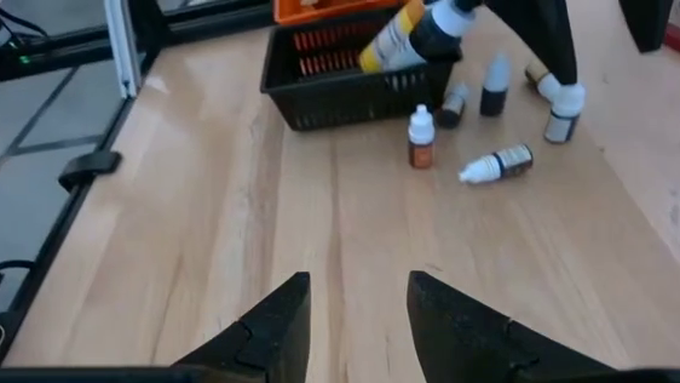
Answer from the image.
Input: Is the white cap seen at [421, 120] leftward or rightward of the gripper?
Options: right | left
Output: right
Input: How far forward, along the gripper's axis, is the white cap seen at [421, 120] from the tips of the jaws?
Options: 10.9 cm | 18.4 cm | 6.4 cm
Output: 18.4 cm
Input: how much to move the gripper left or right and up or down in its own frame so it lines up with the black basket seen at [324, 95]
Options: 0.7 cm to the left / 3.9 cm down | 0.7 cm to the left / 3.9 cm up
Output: 0.7 cm to the left / 3.9 cm up
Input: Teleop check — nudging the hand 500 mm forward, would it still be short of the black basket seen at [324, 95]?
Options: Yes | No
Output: No
